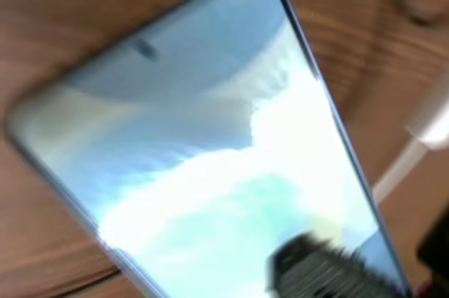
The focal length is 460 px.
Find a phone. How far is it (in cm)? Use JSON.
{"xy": [185, 142], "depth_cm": 12.1}
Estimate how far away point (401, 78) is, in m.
0.363
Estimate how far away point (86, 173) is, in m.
0.115
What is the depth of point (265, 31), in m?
0.116
